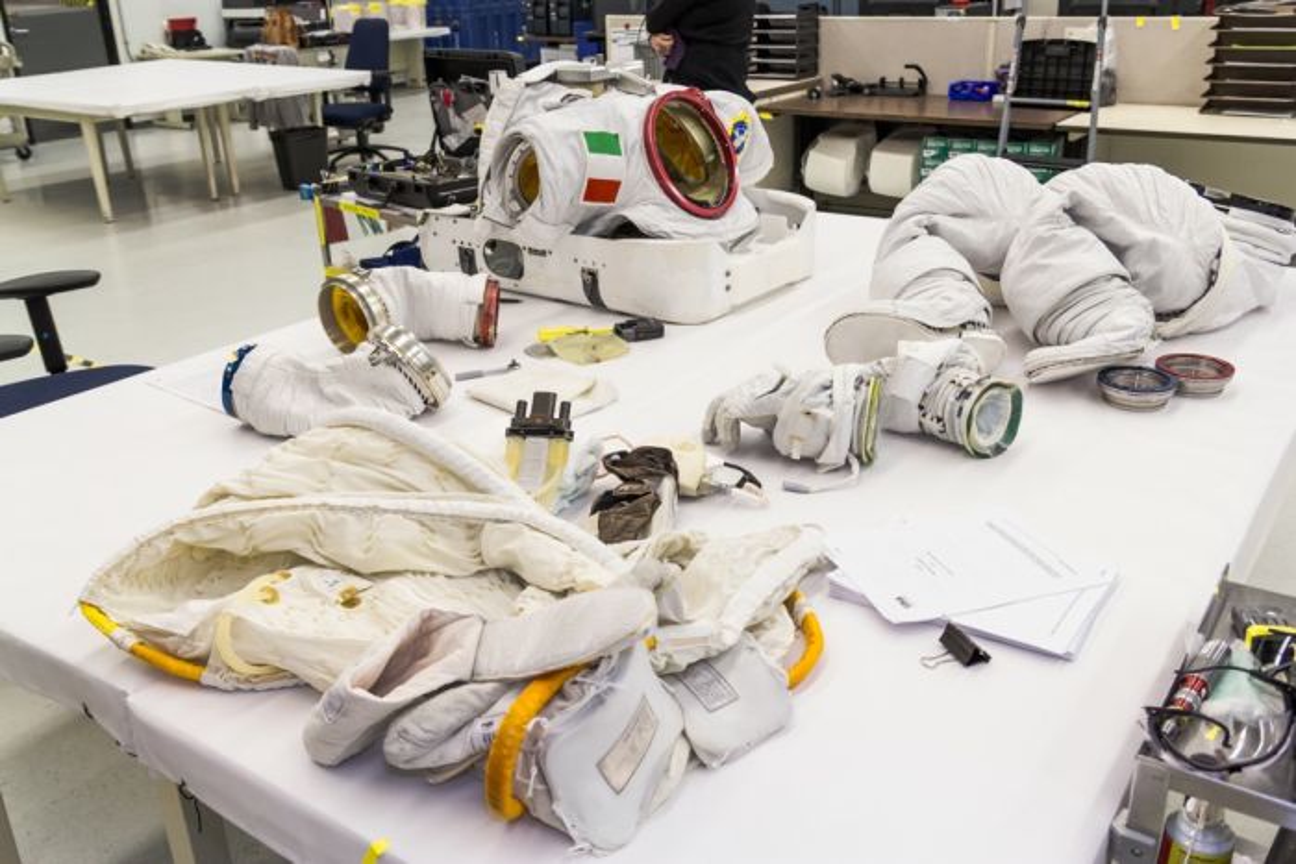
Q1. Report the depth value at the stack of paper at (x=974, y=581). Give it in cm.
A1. Approximately 186.4 centimeters.

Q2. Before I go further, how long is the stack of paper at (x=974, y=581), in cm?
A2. Roughly 32.0 centimeters.

